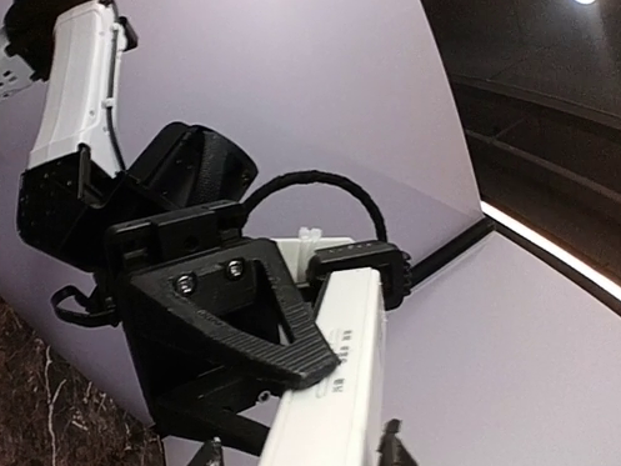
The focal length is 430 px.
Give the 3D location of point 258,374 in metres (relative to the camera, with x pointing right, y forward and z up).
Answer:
(-0.015, 0.117, -0.040)

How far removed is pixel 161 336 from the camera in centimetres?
13.9

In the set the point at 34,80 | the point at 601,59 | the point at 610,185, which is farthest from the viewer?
the point at 610,185

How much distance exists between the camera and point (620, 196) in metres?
2.31

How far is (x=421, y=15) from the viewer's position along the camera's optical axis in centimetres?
72.9

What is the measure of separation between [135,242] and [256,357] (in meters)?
0.08

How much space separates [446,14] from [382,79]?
9.973 feet

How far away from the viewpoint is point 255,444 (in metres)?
0.13

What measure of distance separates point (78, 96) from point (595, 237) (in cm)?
299.0

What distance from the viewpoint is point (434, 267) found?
38.05 inches

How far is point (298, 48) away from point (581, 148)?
2.69 metres

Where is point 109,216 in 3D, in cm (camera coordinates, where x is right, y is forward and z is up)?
(-12.8, 25.3, 1.1)

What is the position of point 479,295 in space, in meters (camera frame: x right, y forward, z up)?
(0.360, 0.860, -0.132)

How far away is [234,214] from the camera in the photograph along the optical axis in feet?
0.61

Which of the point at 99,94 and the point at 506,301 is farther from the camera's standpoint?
the point at 506,301

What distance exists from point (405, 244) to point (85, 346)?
717mm

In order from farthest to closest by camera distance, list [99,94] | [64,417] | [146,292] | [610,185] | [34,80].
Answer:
[610,185]
[64,417]
[34,80]
[99,94]
[146,292]

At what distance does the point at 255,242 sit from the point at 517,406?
2.172 feet

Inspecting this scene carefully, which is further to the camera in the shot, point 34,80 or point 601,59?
point 601,59

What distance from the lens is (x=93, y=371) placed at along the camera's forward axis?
0.78m

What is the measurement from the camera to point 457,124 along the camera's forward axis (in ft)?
2.83

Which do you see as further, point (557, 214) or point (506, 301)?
point (557, 214)

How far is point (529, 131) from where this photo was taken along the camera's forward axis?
9.713 feet
